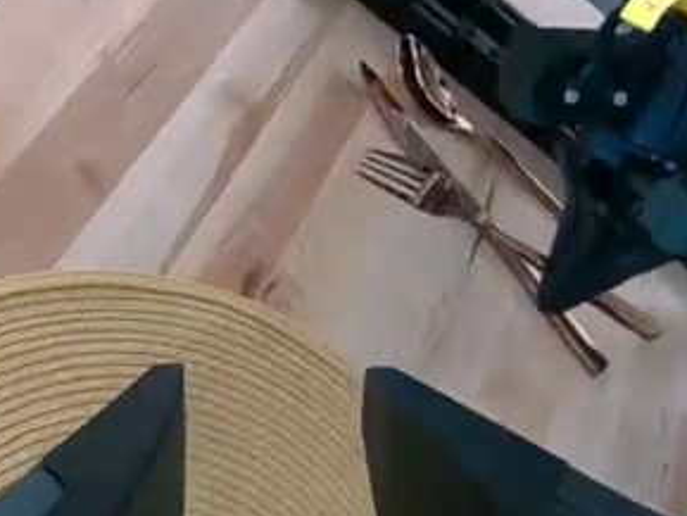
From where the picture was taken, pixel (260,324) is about 36.6 cm away.
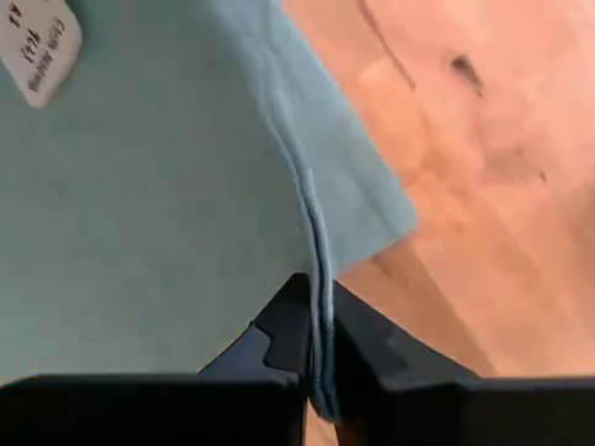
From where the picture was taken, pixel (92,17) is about 17.2 cm away.
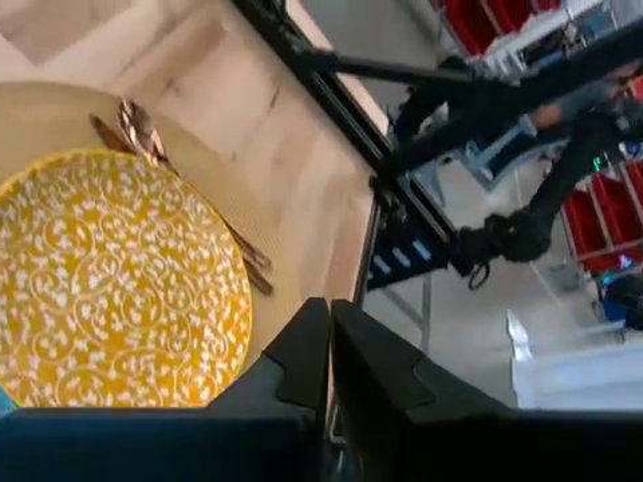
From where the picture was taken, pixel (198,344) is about 34.7 cm away.
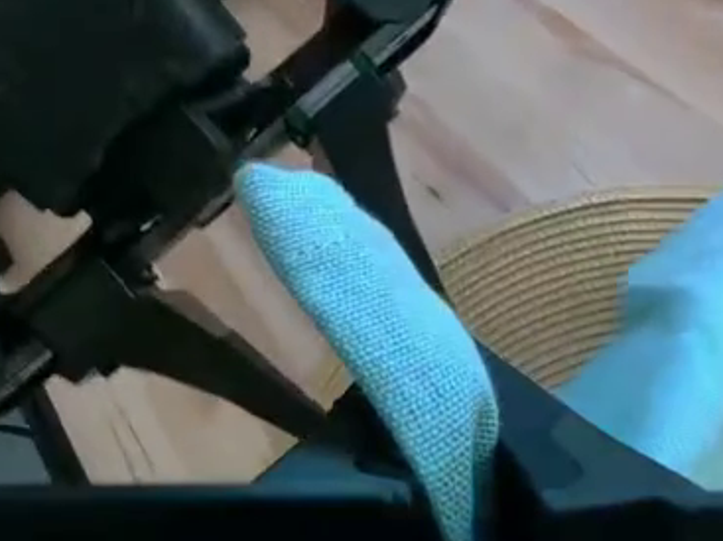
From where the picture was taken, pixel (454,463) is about 6.8 cm away.
